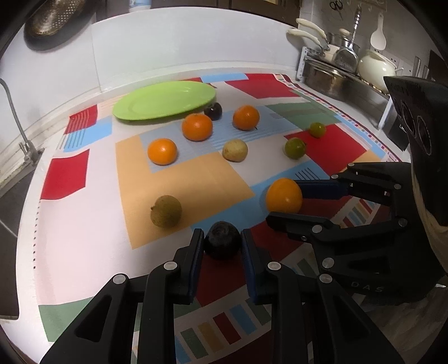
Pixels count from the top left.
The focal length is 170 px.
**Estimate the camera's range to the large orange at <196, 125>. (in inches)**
8.1

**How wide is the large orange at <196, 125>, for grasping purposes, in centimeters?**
4.0

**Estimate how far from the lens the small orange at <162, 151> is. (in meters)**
0.177

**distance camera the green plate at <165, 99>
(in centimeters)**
32.1

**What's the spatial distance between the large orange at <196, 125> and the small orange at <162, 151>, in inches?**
2.3

